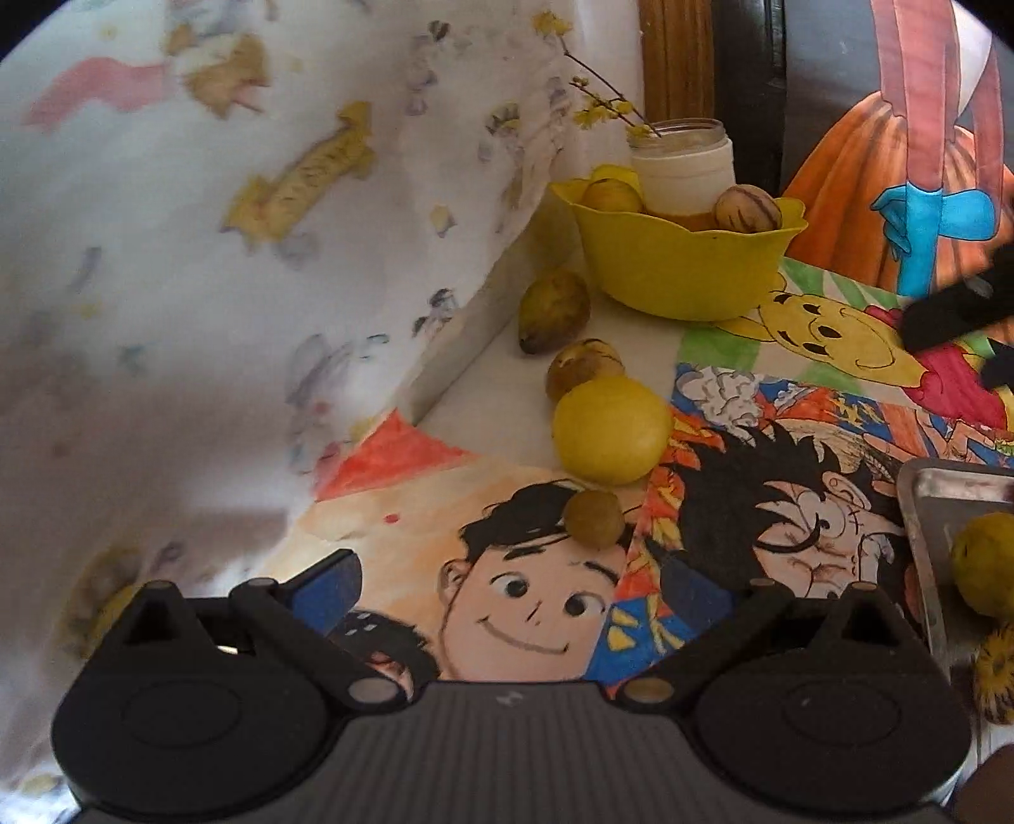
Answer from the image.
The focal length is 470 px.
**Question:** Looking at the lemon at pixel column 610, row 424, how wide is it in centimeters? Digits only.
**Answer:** 5.9

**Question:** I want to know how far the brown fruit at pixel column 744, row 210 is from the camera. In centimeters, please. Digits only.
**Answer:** 26.3

